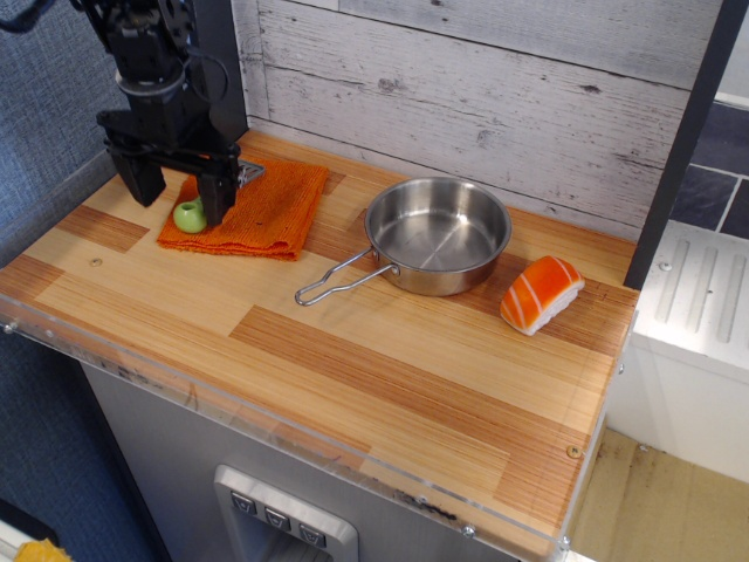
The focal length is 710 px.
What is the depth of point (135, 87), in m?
0.415
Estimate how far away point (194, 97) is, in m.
0.452
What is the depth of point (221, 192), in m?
0.468
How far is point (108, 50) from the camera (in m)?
0.409
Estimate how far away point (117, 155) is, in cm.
47.0
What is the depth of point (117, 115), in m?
0.468
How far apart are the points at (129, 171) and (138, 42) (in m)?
0.109
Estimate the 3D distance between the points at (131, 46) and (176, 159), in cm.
8.9
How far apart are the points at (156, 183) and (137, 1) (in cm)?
17.5
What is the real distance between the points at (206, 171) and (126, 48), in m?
0.090
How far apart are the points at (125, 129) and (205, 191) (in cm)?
6.4
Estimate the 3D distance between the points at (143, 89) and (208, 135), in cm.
5.5
